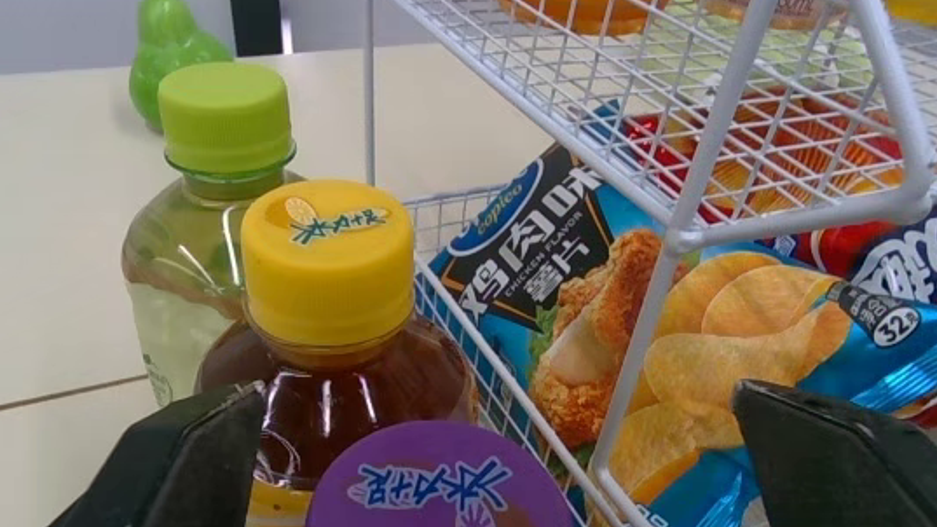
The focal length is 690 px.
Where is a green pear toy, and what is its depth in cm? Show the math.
Location: (171, 41)
Edges: (129, 85), (194, 22)
Apparent size = sqrt((194 - 129)**2 + (85 - 22)**2) = 91 px
Physical size ~ 6.2 cm
Depth = focal length * physical size / apparent size = 690 * 6.2 / 91 = 47.0 cm
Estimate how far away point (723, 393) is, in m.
0.196
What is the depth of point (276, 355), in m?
0.125
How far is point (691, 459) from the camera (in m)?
0.199
